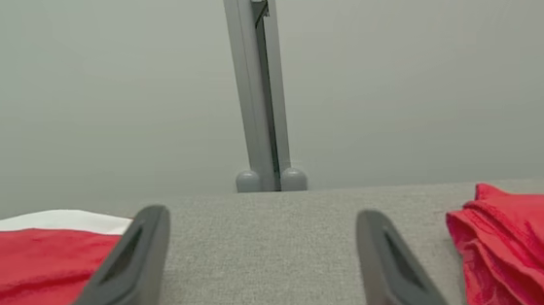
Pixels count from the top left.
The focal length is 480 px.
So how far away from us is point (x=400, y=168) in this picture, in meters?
I'd estimate 0.724 meters.
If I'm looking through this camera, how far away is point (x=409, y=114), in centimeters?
Point (x=409, y=114) sits about 68.7 centimeters away.
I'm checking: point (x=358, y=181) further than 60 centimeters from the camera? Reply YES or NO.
YES.
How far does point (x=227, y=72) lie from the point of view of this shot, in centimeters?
That's 68.8 centimeters.
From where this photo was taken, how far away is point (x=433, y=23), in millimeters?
Estimated at 632 millimeters.
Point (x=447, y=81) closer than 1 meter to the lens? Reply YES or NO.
YES.
